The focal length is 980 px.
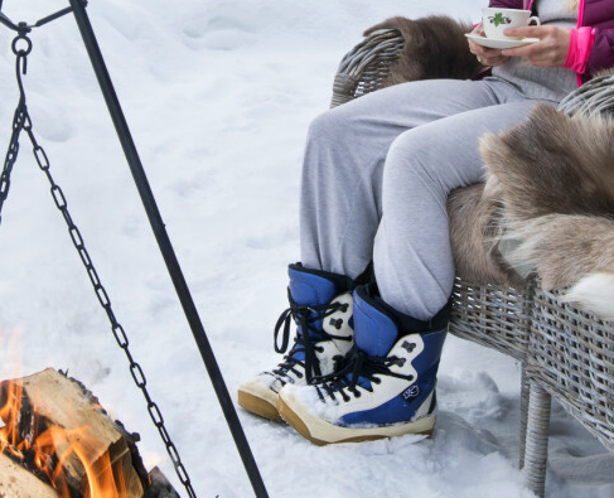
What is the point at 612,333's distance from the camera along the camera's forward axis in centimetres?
146

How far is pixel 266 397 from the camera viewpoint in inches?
84.1

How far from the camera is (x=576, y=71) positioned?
2033 millimetres

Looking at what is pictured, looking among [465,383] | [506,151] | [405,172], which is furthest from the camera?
[465,383]

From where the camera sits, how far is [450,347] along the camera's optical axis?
2605 millimetres

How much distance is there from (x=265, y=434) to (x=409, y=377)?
1.08ft

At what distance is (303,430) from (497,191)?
2.35 ft

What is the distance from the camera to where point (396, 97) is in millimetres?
2214

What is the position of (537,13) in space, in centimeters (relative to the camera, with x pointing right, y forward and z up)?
(56, 233, 57)

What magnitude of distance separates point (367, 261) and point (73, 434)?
0.95 meters

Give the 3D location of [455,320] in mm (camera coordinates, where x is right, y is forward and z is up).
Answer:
(306, 2022, -147)

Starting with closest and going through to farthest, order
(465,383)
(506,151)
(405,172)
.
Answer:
(506,151)
(405,172)
(465,383)

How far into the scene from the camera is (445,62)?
2496 mm

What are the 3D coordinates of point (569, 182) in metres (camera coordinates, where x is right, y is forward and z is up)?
(0.41, 1.52, 0.10)

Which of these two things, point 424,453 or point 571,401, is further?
point 424,453

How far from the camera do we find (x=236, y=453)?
2.01 metres

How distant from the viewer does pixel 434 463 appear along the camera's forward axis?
1.96m

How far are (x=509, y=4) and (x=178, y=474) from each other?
159 cm

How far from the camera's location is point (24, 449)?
142cm

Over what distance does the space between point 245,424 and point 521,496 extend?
606 millimetres

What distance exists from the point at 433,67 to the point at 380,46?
0.16 meters

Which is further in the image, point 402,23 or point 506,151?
point 402,23
